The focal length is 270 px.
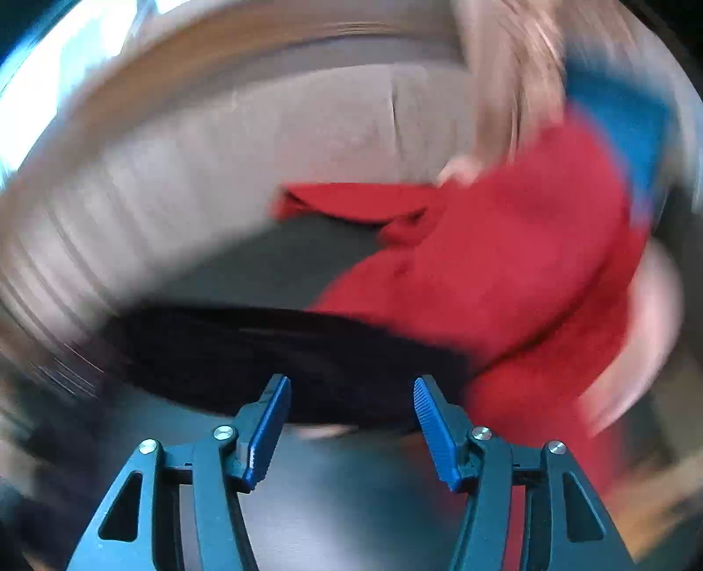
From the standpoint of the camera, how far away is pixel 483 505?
46 mm

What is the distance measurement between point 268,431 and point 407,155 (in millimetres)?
469

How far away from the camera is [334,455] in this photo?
0.623 ft

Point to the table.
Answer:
[334,482]

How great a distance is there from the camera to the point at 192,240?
0.445 m

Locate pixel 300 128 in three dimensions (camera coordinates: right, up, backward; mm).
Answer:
(-81, 278, -362)

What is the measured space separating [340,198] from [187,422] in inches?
15.46

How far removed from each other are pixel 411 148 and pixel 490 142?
16.8 centimetres

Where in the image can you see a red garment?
(505, 272)

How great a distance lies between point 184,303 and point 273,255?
16.6cm

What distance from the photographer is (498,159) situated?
42.7cm

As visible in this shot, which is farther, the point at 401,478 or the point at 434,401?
the point at 401,478

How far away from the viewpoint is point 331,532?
0.146m

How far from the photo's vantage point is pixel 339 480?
0.175 m

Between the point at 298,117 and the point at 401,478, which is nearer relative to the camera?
the point at 401,478

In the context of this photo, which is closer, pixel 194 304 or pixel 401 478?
pixel 401 478

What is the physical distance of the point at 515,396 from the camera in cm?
17.4

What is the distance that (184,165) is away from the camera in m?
0.348

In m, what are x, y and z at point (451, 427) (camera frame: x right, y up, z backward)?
(0.032, -0.041, -0.078)
